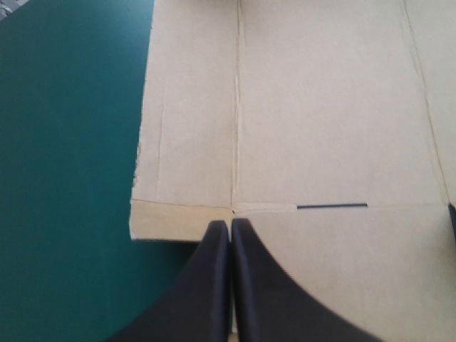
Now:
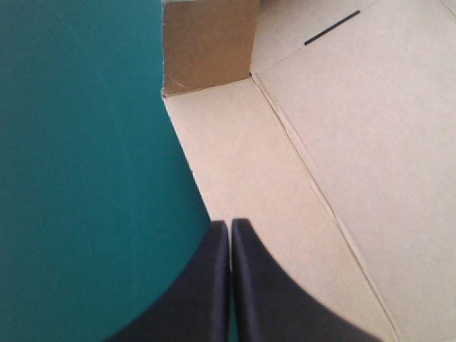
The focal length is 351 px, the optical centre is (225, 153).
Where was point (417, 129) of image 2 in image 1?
[350, 119]
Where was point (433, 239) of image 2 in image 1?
[381, 213]
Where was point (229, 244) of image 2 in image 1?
on the gripper
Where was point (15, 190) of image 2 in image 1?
out of view
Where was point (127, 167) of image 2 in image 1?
[91, 197]
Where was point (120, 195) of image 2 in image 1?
[86, 226]
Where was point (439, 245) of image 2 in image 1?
[387, 217]
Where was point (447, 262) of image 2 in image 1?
[397, 232]
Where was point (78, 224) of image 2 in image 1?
[46, 263]
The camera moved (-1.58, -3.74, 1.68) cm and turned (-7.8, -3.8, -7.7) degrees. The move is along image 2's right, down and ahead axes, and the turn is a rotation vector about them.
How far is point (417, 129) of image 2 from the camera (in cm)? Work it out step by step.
Match in image 1: (350, 119)
Lens distortion: small
Without the rotation = (350, 119) rotated by (7.8, 3.8, 7.7) degrees = (387, 88)
Shift in y = 88 - 129 = -41 px
Pixels from centre = 88 - 153 = -65 px
Depth = (focal length * move down - pixels from centre * move ahead) / shift = (351 * (-3.74) - (-65) * 1.68) / (-41) = (-1312.74 - (-109.2)) / (-41) = -1203.54 / (-41) = 29.4 cm
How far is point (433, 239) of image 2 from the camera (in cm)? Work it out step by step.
Match in image 1: (381, 213)
Lens distortion: small
Without the rotation = (381, 213) rotated by (7.8, 3.8, 7.7) degrees = (400, 188)
Shift in y = 188 - 239 = -51 px
Pixels from centre = 188 - 153 = 35 px
Depth = (focal length * move down - pixels from centre * move ahead) / shift = (351 * (-3.74) - 35 * 1.68) / (-51) = (-1312.74 - 58.8) / (-51) = -1371.54 / (-51) = 26.9 cm
